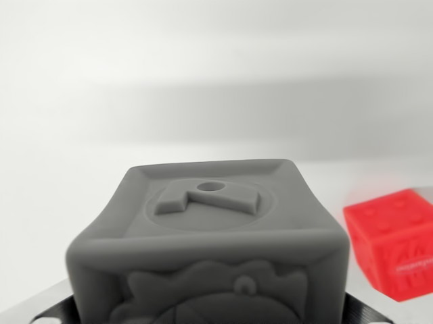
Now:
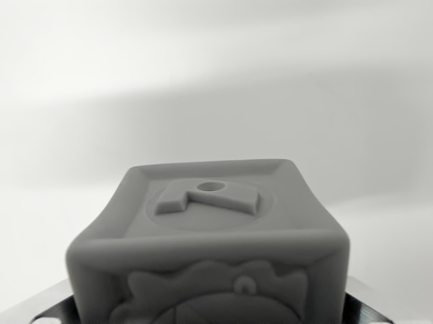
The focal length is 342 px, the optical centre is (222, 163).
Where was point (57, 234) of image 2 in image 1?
[43, 140]
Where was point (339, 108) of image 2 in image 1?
[247, 71]
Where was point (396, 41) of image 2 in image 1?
[286, 29]
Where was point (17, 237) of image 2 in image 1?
[14, 140]
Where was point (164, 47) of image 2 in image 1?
[132, 14]
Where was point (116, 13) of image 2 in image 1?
out of view
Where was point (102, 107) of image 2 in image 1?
[86, 51]
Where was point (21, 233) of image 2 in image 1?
[18, 137]
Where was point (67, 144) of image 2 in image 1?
[59, 74]
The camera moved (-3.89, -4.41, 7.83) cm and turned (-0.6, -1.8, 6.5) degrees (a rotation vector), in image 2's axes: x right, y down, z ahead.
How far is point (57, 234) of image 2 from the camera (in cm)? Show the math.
Match in image 1: (43, 140)
Lens distortion: small
With the camera's turn undone = (43, 140) rotated by (0.6, 1.8, -6.5) degrees = (55, 156)
Shift in y = 156 - 234 = -78 px
Pixels from centre = 156 - 163 = -7 px
Depth = (focal length * move down - pixels from centre * move ahead) / shift = (342 * (-4.41) - (-7) * 7.83) / (-78) = (-1508.22 - (-54.81)) / (-78) = -1453.41 / (-78) = 18.6 cm
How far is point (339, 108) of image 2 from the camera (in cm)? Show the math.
Match in image 1: (247, 71)
Lens distortion: small
With the camera's turn undone = (247, 71) rotated by (0.6, 1.8, -6.5) degrees = (247, 64)
Shift in x = 247 - 339 = -92 px
Pixels from centre = 247 - 222 = 25 px
Depth = (focal length * move right - pixels from centre * move ahead) / shift = (342 * (-3.89) - 25 * 7.83) / (-92) = (-1330.38 - 195.75) / (-92) = -1526.13 / (-92) = 16.6 cm
